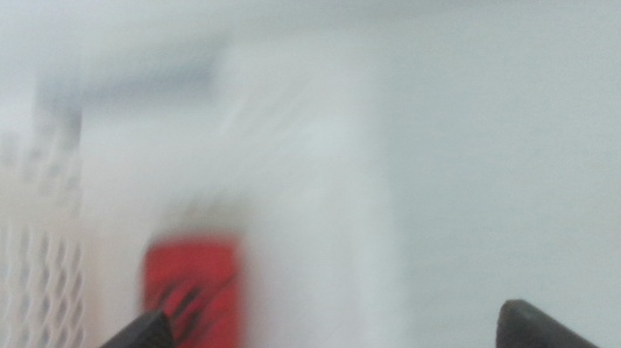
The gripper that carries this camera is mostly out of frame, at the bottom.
The left-right offset of the red soda can @ (193, 314) with respect to the end effector is 68 millimeters to the left.
The red soda can @ (193, 314) appears at a camera distance of 273 millimeters.
